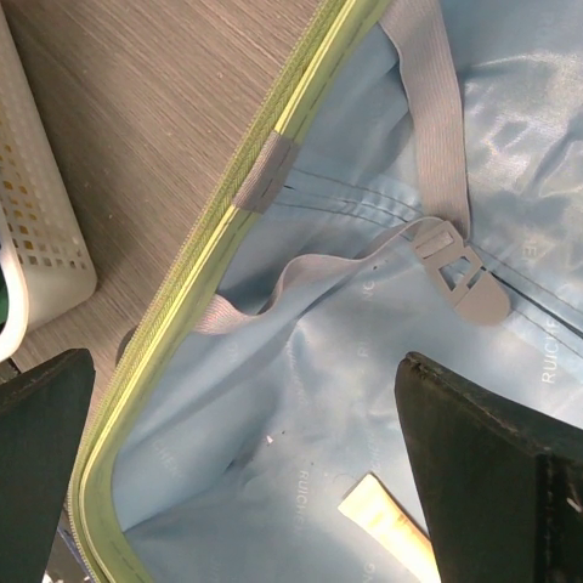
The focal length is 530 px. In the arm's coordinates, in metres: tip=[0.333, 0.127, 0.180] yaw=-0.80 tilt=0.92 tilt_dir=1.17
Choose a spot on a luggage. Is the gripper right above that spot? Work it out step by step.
Luggage: at (486, 209)
Where the gripper would land: (372, 318)
Error right in the picture: about 0.056 m
Error up in the picture: about 0.055 m
Picture right, in the arm's axes = (cos(yaw), sin(yaw)) = (cos(-0.80), sin(-0.80)) = (0.697, -0.717)
Picture up, in the arm's axes = (-sin(yaw), cos(yaw)) = (0.717, 0.697)
Move = error right * picture right + error up * picture up = 0.056 * (0.697, -0.717) + 0.055 * (0.717, 0.697) = (0.078, -0.002) m
Goal = tip + move = (0.333, 0.127) + (0.078, -0.002) = (0.411, 0.125) m
Distance to move = sqrt(0.078^2 + (-0.002)^2) = 0.078 m
Lined up (within 0.02 m)? 0.078 >= 0.02, so no
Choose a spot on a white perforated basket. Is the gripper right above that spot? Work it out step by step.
White perforated basket: at (43, 254)
Where the gripper would land: (372, 318)
Error right in the picture: about -0.203 m
Error up in the picture: about 0.037 m
Picture right, in the arm's axes = (cos(yaw), sin(yaw)) = (cos(-0.80), sin(-0.80)) = (0.697, -0.717)
Picture up, in the arm's axes = (-sin(yaw), cos(yaw)) = (0.717, 0.697)
Move = error right * picture right + error up * picture up = -0.203 * (0.697, -0.717) + 0.037 * (0.717, 0.697) = (-0.115, 0.171) m
Goal = tip + move = (0.333, 0.127) + (-0.115, 0.171) = (0.218, 0.298) m
Distance to move = sqrt((-0.115)^2 + 0.171^2) = 0.206 m
Lined up (within 0.02 m)? 0.206 >= 0.02, so no
